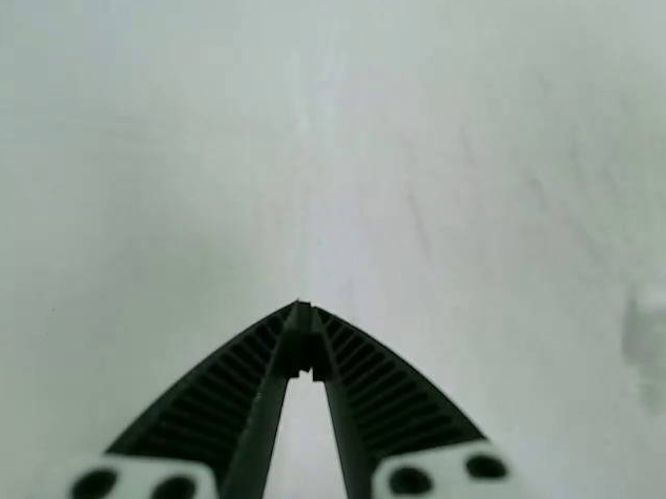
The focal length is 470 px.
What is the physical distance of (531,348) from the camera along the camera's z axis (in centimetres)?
21.2

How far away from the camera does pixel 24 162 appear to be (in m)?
0.282

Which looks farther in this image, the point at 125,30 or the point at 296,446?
the point at 125,30

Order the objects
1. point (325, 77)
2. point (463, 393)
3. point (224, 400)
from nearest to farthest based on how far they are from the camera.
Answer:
point (224, 400) < point (463, 393) < point (325, 77)

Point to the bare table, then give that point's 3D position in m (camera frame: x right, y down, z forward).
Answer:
(187, 144), at (-0.081, -0.059, 0.266)

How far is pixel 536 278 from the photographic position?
8.60 inches

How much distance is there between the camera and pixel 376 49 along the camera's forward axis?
0.259m

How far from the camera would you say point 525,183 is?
0.754 feet

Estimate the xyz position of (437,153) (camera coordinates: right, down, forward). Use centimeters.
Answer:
(5.3, -4.8, 24.0)

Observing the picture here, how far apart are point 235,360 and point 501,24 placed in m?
0.231

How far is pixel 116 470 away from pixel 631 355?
0.208 m

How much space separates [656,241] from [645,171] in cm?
3.3

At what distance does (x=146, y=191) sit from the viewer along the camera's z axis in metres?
0.264

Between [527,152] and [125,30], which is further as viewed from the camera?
[125,30]

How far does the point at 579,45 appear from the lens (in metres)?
0.241

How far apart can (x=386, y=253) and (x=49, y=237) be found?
0.188 m

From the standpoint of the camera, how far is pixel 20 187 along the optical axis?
0.278 meters

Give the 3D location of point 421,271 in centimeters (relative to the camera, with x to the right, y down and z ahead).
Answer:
(4.3, 1.1, 22.8)
